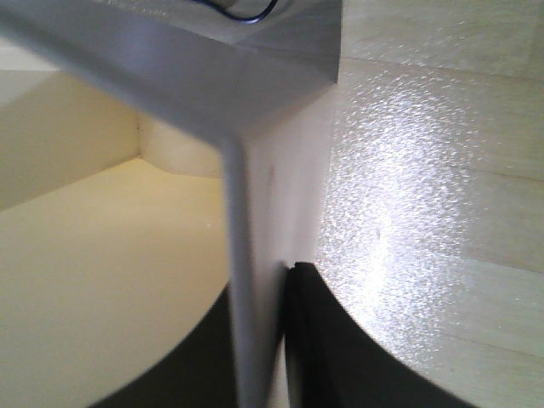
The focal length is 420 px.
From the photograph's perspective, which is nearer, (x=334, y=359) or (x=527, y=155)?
(x=334, y=359)

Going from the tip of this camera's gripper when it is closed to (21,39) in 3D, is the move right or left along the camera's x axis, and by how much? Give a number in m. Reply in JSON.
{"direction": "left", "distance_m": 0.040}

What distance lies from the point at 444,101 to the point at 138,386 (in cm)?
60.7

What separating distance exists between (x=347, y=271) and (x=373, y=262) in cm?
4.4

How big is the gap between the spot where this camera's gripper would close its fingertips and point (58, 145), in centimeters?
39.8

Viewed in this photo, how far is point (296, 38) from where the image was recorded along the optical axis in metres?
0.625

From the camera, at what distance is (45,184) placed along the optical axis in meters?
0.431

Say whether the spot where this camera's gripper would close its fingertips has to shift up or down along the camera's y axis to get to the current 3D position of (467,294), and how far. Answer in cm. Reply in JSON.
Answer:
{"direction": "down", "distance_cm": 12.5}

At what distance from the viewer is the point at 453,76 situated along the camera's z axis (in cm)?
58.3

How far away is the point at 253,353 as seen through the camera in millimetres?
96

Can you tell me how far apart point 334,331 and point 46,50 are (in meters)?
0.070

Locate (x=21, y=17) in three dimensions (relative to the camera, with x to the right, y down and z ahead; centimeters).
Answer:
(-4.0, -2.8, 6.8)

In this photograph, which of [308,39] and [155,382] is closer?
[155,382]

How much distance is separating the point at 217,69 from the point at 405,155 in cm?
55.4

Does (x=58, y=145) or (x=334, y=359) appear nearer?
(x=334, y=359)

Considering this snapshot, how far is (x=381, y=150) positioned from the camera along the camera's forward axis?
0.622 meters

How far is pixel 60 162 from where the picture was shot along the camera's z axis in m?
0.449

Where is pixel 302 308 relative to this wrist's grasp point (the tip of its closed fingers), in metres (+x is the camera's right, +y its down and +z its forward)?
(0.006, -0.005, -0.031)

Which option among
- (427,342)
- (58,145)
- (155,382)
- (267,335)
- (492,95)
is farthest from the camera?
(427,342)

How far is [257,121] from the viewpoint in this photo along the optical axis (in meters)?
0.068

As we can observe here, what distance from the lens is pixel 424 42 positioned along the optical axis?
0.584 metres

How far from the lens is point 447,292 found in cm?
63.6

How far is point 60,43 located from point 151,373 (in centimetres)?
5.4

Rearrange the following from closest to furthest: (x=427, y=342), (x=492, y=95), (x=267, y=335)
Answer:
(x=267, y=335), (x=492, y=95), (x=427, y=342)

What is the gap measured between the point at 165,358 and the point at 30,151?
41.1 cm

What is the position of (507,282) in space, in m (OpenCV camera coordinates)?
(0.335, 0.133, 0.613)

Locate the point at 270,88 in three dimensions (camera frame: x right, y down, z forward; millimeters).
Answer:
(-1, -24, 101)
